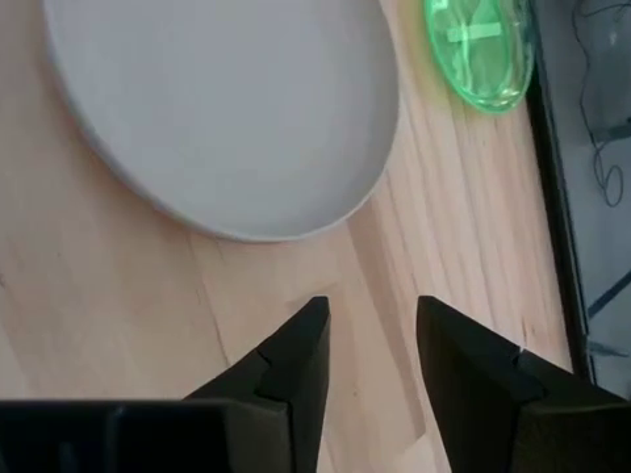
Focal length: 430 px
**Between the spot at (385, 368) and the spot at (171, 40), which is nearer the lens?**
the spot at (171, 40)

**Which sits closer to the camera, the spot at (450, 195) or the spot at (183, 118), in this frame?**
the spot at (183, 118)

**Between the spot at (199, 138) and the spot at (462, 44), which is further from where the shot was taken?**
the spot at (462, 44)

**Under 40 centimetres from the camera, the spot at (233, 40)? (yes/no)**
yes

